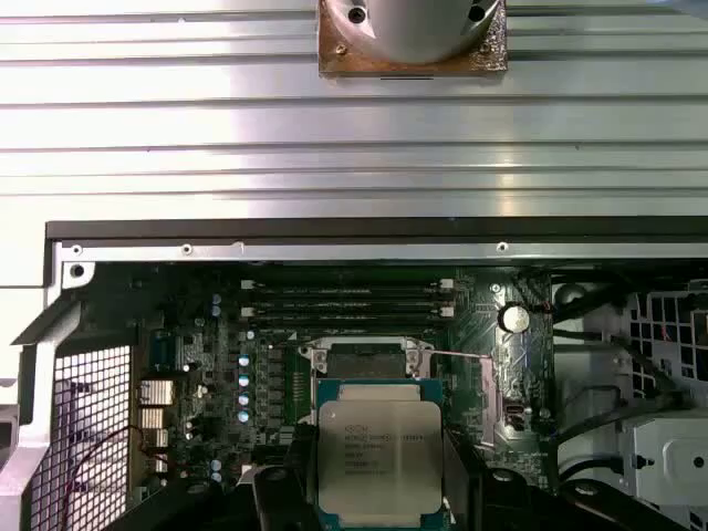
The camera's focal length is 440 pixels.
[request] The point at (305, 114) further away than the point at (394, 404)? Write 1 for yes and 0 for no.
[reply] 1
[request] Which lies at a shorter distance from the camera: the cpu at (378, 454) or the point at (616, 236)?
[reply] the cpu at (378, 454)
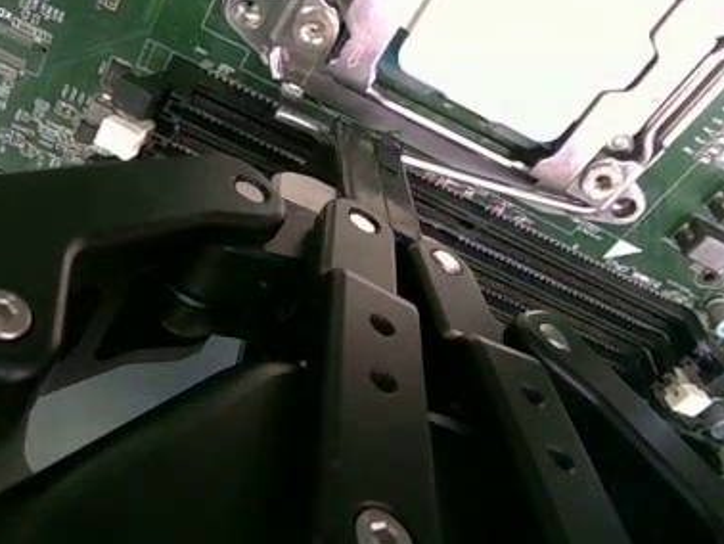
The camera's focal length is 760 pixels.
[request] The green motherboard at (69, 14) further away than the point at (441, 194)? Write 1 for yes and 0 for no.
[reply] 0
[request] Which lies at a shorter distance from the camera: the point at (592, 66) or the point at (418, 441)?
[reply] the point at (418, 441)
